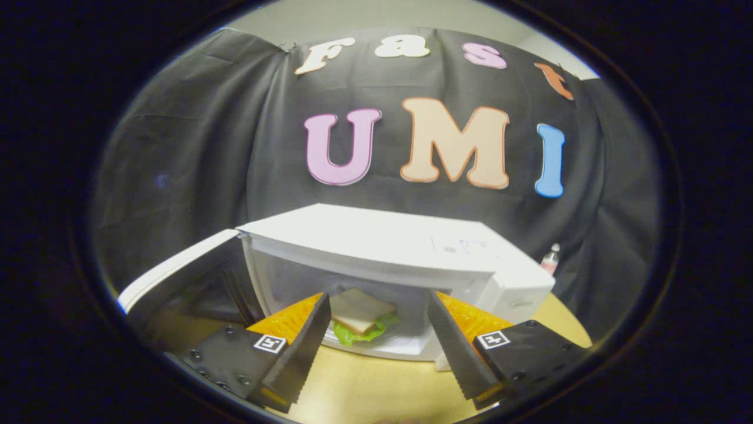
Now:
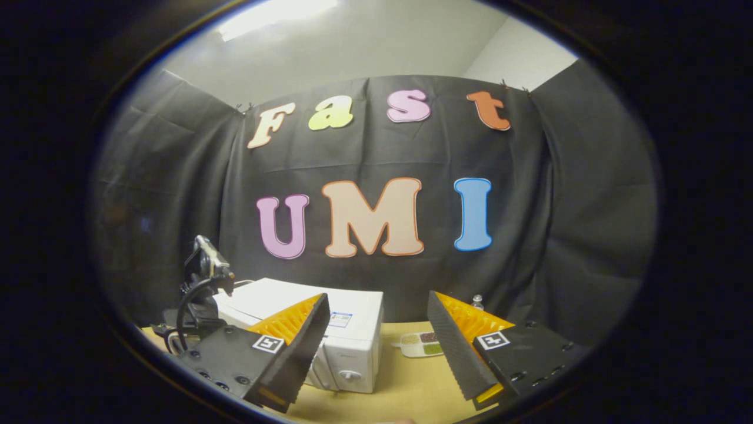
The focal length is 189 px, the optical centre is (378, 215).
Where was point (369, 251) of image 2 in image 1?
[453, 176]
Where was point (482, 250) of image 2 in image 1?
[555, 199]
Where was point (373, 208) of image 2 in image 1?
[461, 130]
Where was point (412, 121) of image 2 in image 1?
[491, 66]
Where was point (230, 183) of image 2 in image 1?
[270, 107]
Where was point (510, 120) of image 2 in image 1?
[572, 93]
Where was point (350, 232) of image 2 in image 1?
[433, 152]
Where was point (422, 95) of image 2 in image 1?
[496, 51]
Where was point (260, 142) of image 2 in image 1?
[312, 68]
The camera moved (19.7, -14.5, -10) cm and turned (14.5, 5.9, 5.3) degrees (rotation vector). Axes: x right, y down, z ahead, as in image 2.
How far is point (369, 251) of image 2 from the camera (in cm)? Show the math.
Same point in image 1: (453, 176)
Lens distortion: too large to triangulate
Depth ≈ 67.1 cm
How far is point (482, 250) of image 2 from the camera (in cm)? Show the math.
Same point in image 1: (555, 199)
Lens distortion: too large to triangulate
Depth ≈ 62.8 cm
